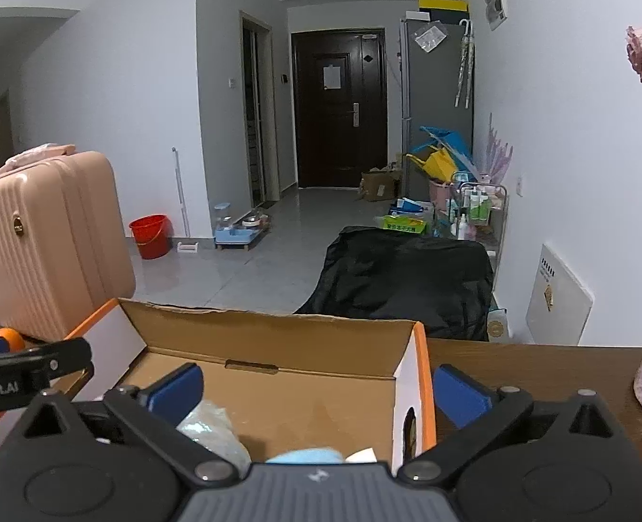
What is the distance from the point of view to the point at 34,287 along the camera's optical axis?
318mm

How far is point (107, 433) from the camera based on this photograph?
72mm

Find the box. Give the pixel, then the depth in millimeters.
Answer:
(271, 335), 329 millimeters

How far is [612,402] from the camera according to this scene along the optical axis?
0.825 feet

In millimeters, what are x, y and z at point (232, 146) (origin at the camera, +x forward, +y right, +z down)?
(2935, -772, -1012)

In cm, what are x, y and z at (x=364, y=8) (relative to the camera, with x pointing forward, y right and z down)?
(356.5, 53.2, -314.0)

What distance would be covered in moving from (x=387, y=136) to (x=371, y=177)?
763 mm

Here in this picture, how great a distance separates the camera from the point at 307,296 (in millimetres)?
2081

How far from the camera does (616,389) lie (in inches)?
10.43

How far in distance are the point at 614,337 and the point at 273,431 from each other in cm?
80.4

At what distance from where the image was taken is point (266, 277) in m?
2.316

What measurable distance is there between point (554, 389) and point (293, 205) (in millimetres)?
3771

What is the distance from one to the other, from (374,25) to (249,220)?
2950 millimetres

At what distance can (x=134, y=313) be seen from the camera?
0.355 meters

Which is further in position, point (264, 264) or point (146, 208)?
point (146, 208)

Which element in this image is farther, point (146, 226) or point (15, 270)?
point (146, 226)

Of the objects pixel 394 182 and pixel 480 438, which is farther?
pixel 394 182

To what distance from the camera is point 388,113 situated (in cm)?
412.9
